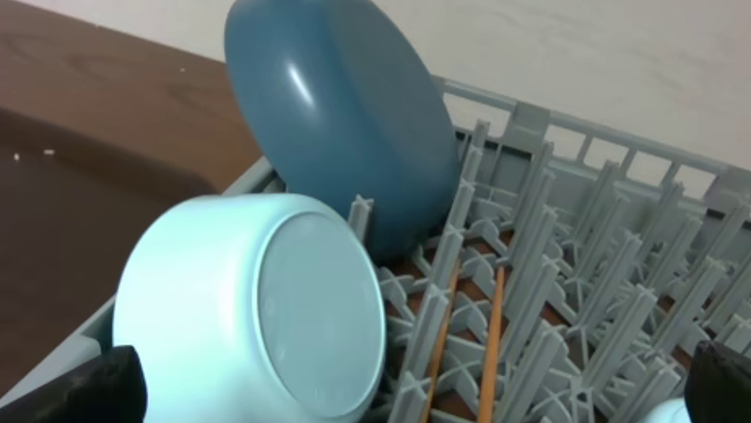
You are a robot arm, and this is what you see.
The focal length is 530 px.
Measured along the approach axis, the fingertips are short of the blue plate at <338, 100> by 20.9 cm.
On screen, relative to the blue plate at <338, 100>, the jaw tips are lower.
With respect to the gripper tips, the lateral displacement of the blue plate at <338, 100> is 4.5 cm to the left.
